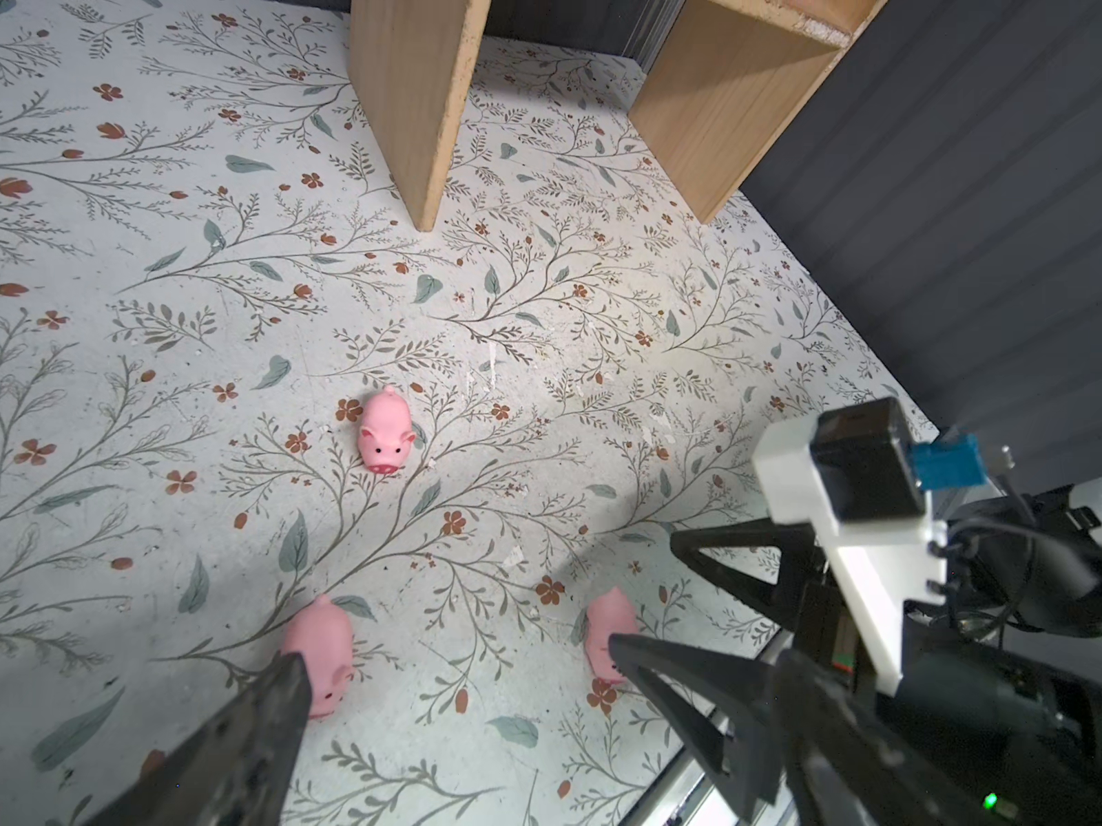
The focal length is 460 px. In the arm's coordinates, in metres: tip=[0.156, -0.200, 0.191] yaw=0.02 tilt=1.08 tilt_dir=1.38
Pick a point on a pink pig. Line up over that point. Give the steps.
Pink pig: at (320, 634)
Where the gripper would land: (403, 714)
Error right in the image ≈ -0.046 m
Error up in the image ≈ 0.029 m
Image right, in the arm's axes = (cos(yaw), sin(yaw)) = (cos(0.02), sin(0.02)) = (1.000, 0.020)
Image up, in the arm's axes = (-sin(yaw), cos(yaw)) = (-0.020, 1.000)
Move = error right × image right + error up × image up = -0.046 × (1.000, 0.020) + 0.029 × (-0.020, 1.000) = (-0.047, 0.028) m
Goal = tip + move = (0.156, -0.200) + (-0.047, 0.028) = (0.109, -0.172) m
Distance to move = √((-0.047)² + 0.028²) = 0.055 m
Already lined up (within 0.02 m)? 0.055 ≥ 0.02, so no
